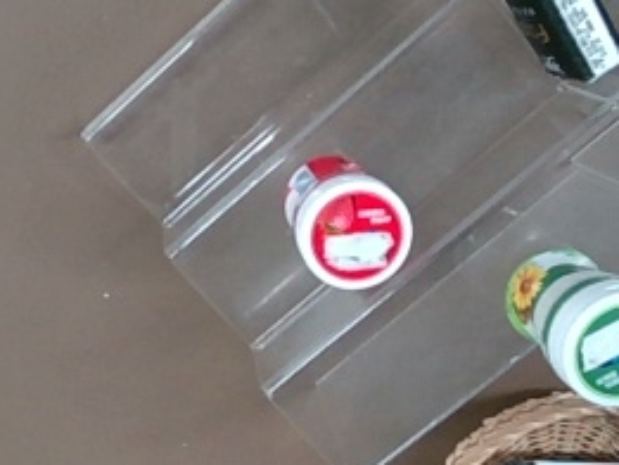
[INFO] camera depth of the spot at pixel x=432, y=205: 62.1 cm
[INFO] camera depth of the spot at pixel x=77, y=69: 57.5 cm
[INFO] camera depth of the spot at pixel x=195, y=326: 62.8 cm
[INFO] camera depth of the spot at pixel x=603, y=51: 46.2 cm
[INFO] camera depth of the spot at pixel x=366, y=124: 60.3 cm
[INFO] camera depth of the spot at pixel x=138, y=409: 63.8 cm
